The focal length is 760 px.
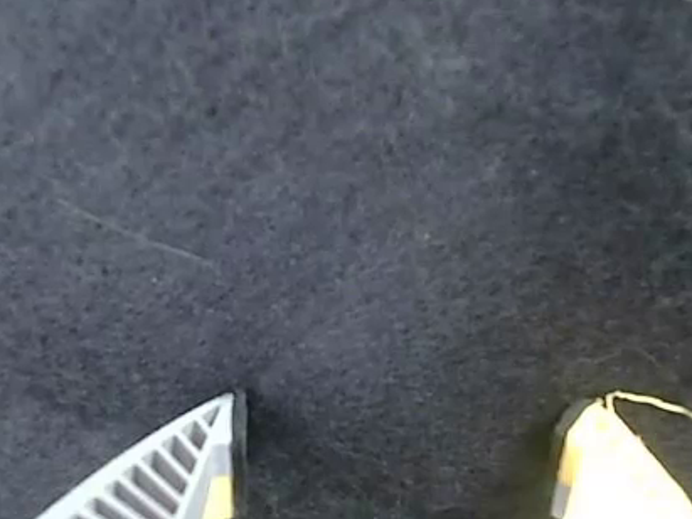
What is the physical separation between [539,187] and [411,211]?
2.0 centimetres

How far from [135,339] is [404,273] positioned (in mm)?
52

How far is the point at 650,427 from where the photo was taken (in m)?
0.136

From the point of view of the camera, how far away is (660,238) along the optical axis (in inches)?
5.02

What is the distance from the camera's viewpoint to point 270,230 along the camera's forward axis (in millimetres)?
131

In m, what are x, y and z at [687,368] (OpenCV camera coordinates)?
(0.056, 0.018, 0.132)

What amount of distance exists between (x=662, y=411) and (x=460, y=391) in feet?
0.110

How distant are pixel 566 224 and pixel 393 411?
0.141 feet

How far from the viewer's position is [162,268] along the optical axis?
0.449 feet

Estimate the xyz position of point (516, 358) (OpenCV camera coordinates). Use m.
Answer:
(0.029, 0.017, 0.134)

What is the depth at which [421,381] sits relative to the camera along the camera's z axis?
0.135m

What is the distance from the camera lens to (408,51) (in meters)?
0.120

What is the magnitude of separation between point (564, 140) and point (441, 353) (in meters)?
0.040

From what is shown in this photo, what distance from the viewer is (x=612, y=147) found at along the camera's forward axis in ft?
0.410

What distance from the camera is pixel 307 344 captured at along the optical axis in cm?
13.6

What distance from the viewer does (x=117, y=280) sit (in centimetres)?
13.8

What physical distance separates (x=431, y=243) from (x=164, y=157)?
0.048m

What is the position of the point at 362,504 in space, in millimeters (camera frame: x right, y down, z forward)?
(3, 46, 144)
